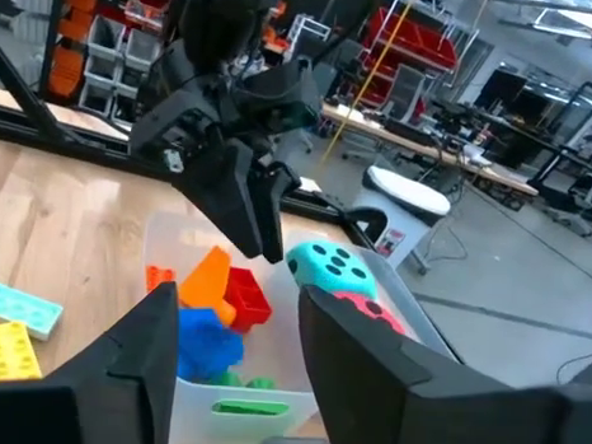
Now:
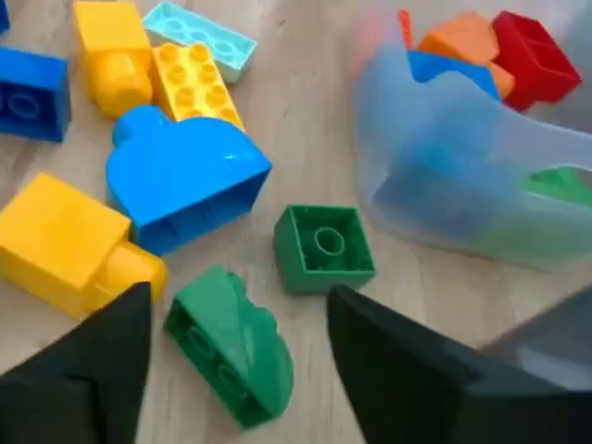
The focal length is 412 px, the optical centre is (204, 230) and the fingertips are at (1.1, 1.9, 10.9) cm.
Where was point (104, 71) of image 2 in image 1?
out of view
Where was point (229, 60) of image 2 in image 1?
[39, 326]
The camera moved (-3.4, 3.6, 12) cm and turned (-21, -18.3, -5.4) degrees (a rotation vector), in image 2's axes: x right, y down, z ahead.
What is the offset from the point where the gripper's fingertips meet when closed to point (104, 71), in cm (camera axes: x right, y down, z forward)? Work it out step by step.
Same point in image 1: out of view, so can't triangulate
Depth by eye ≈ 18.4 cm
Right of the camera = (x - centre x) · depth / focal length = (104 - 204) · 18.4 / 412 = -4.5 cm
Down from the camera = (y - centre y) · depth / focal length = (71 - 230) · 18.4 / 412 = -7.1 cm
From the fingertips = (right, down, depth) - fingertips = (-4.5, -7.1, 18.4) - (1.1, 1.9, 10.9) = (-5.6, -9.0, 7.5) cm
Between the fingers? no
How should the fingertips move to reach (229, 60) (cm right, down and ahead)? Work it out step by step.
Same point in image 1: (39, 326)
Lens distortion: small
With the camera's turn undone = (39, 326) rotated by (21, 18.3, 5.4) degrees = (180, 162)
Disparity in y = 162 - 60 = 102 px
Pixels from centre = 162 - 230 = -68 px
Depth = (focal length · move down - pixels from centre · move ahead) / disparity = (412 · 3.6 - (-68) · 12) / 102 = (1483.2 - (-816)) / 102 = 2299.2 / 102 = 22.5 cm
Right of the camera = (x - centre x) · depth / focal length = (229 - 204) · 22.5 / 412 = 1.4 cm
Down from the camera = (y - centre y) · depth / focal length = (60 - 230) · 22.5 / 412 = -9.3 cm
From the fingertips = (right, down, depth) - fingertips = (1.4, -9.3, 22.5) - (1.1, 1.9, 10.9) = (0.3, -11.2, 11.6) cm
Between the fingers? no
